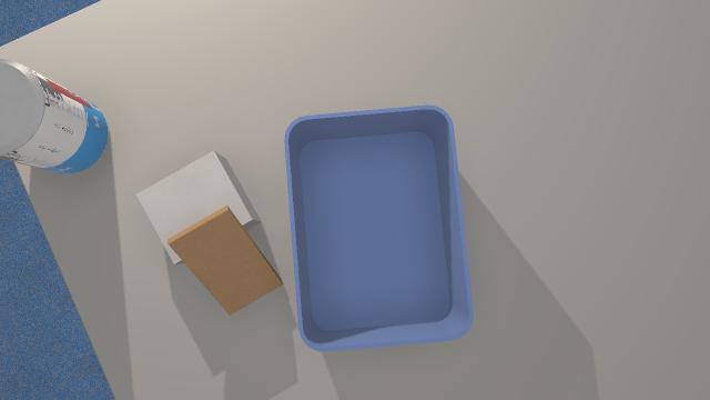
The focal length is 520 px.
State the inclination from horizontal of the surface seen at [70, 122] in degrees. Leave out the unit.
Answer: 90
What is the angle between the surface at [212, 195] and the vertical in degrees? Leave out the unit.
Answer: 90
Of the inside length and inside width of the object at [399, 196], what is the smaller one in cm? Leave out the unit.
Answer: 12.8
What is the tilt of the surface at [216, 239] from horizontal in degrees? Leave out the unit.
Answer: 38
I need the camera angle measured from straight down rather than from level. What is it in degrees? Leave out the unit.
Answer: 5
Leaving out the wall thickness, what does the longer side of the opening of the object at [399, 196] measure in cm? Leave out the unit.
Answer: 17.7
